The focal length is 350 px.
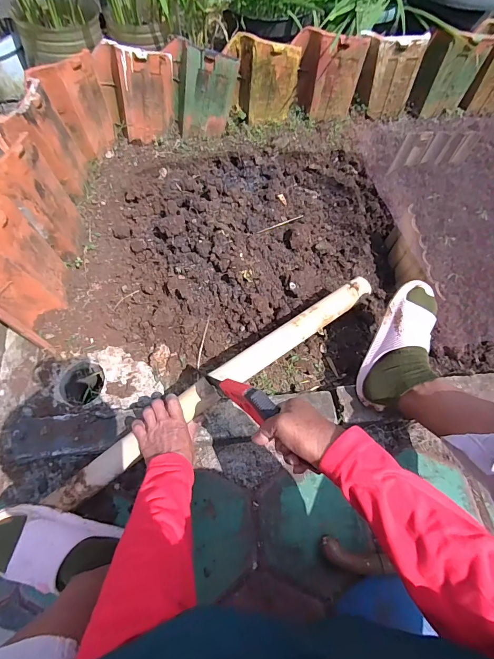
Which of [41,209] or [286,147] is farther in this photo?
[286,147]

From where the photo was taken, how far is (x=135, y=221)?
3.086 feet

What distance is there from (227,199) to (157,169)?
299 mm

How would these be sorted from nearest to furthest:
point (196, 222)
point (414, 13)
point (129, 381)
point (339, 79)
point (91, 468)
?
1. point (91, 468)
2. point (129, 381)
3. point (196, 222)
4. point (339, 79)
5. point (414, 13)

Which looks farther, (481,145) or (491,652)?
(481,145)

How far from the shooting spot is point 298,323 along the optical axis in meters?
0.69

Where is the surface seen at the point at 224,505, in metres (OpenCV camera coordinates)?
(-0.042, 0.320, 0.628)

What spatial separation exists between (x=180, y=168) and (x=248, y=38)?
0.38 meters

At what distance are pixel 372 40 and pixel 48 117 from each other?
884mm

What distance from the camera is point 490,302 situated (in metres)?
0.82

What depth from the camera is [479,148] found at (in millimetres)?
1083

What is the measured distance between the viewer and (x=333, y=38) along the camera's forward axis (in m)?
0.93

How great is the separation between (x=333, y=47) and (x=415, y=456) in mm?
1059

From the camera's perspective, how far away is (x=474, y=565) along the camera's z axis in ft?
0.93

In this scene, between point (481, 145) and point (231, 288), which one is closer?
point (231, 288)

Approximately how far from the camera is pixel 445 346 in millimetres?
813

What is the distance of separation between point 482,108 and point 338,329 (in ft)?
3.22

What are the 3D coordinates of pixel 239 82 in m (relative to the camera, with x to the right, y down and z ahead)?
(-0.021, -0.723, 1.015)

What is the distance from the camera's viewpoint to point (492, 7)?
1010 mm

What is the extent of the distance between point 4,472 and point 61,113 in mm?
869

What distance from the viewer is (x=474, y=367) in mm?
797

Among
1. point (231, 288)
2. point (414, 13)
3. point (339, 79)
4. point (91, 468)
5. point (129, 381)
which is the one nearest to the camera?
point (91, 468)

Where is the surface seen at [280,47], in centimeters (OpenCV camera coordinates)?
(9.0, -76.3, 93.7)
